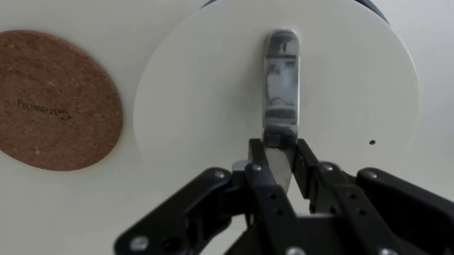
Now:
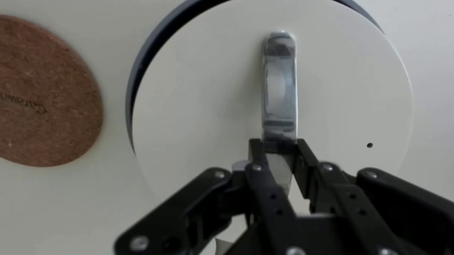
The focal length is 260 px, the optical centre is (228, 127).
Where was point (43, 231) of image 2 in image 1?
[72, 232]
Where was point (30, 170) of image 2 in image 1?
[57, 175]
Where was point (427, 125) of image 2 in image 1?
[425, 98]
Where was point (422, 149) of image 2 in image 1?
[422, 121]
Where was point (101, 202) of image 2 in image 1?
[126, 199]
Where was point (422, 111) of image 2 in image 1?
[419, 85]
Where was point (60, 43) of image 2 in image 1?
[79, 52]
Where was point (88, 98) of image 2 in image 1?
[109, 102]
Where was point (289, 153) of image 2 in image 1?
moved
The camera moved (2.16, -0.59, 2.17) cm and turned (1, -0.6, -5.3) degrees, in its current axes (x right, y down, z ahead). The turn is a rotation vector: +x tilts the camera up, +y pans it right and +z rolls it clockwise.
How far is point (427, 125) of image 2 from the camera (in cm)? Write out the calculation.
In image 1: (425, 98)
Lens distortion: small
With the camera's turn undone = (425, 98) rotated by (-1, 0.6, 5.3) degrees = (431, 121)
Disparity in x = 431 - 427 = 4 px, too small to triangulate
Depth ≈ 33.5 cm
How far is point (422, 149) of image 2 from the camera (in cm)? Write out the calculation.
In image 1: (422, 121)
Lens distortion: small
With the camera's turn undone = (422, 121) rotated by (-1, 0.6, 5.3) degrees = (426, 144)
Disparity in y = 144 - 149 = -5 px, too small to triangulate
Depth ≈ 34.9 cm
